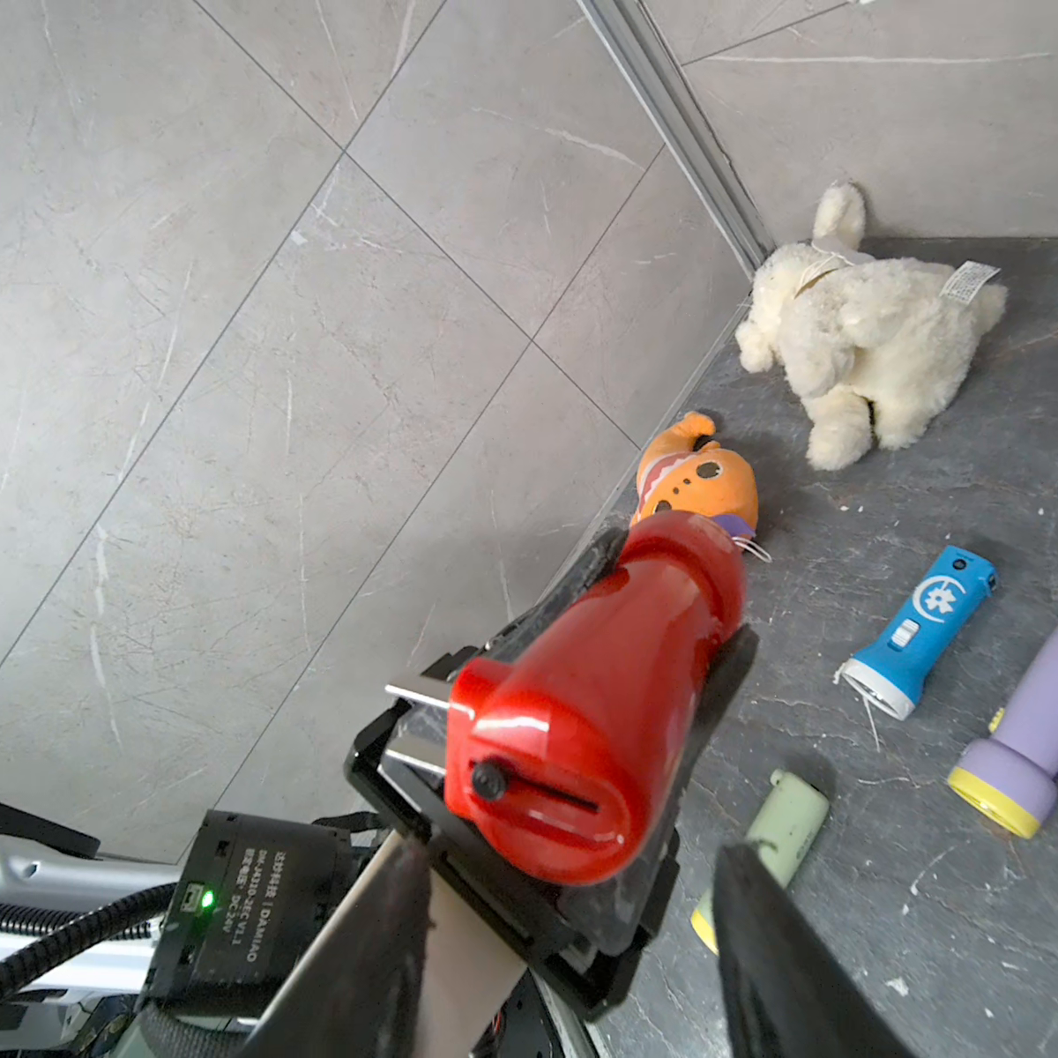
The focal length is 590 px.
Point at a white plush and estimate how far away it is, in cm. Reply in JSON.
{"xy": [876, 343], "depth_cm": 45.9}
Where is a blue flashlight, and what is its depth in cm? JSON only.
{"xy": [888, 670], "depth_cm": 39.2}
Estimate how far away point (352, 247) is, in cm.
57.6
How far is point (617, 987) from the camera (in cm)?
14.8
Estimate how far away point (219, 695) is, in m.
0.669
